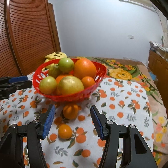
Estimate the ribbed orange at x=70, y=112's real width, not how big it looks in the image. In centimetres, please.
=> 4.2 cm wide.
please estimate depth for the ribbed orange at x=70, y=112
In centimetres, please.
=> Close to 19.2 cm.
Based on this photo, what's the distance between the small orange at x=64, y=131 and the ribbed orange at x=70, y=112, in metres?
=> My estimate is 0.052 m.
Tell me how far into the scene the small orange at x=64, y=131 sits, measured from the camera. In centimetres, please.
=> It's about 16.1 cm away.
